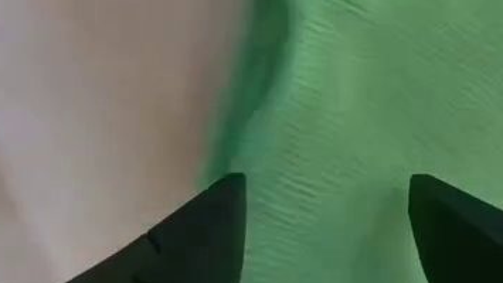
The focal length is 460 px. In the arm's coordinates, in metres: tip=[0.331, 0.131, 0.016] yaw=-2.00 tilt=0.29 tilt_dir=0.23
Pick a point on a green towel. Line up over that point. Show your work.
Green towel: pixel (499, 38)
Where the gripper would land: (349, 171)
Gap right in the image ≈ 0.039 m
Gap up in the image ≈ 0.038 m
Image right, in the arm's axes = (cos(yaw), sin(yaw)) = (cos(-2.00), sin(-2.00)) = (-0.416, -0.909)
Image up, in the arm's axes = (-sin(yaw), cos(yaw)) = (0.909, -0.416)
Move = gap right × image right + gap up × image up = 0.039 × (-0.416, -0.909) + 0.038 × (0.909, -0.416) = (0.018, -0.051) m
Goal = tip + move = (0.331, 0.131) + (0.018, -0.051) = (0.349, 0.080) m
Length of the move = √(0.018² + (-0.051)²) = 0.054 m
Lined up to begin with (within 0.02 m)? 0.054 ≥ 0.02, so no
